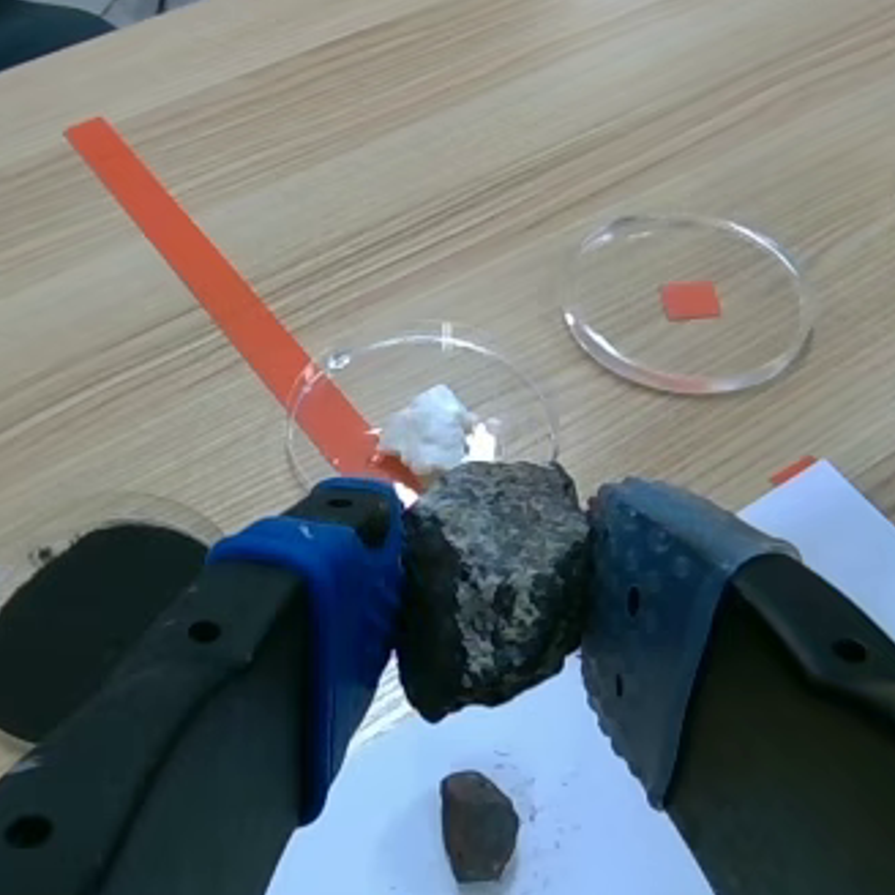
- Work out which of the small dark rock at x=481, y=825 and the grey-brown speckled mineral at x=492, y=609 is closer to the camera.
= grey-brown speckled mineral
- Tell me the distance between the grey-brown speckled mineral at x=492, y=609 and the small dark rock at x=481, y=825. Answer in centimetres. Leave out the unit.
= 14.6
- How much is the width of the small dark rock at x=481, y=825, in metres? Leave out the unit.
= 0.018
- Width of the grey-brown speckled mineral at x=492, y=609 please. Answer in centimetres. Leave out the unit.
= 2.4
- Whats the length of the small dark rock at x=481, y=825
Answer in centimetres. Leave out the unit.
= 2.6
